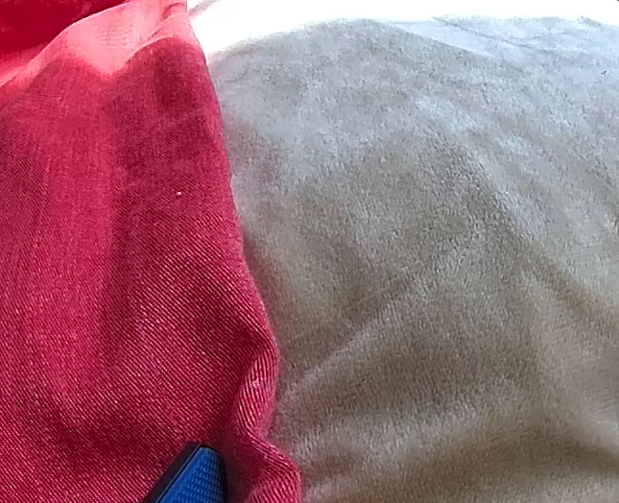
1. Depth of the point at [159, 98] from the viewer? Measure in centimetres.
18.9 centimetres.
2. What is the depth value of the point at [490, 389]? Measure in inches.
3.5 inches.
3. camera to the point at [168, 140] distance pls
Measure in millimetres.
164 millimetres.
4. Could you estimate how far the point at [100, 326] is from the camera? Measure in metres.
0.119 metres.
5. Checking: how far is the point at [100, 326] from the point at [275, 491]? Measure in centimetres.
5.3 centimetres.
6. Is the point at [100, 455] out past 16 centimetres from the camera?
No.
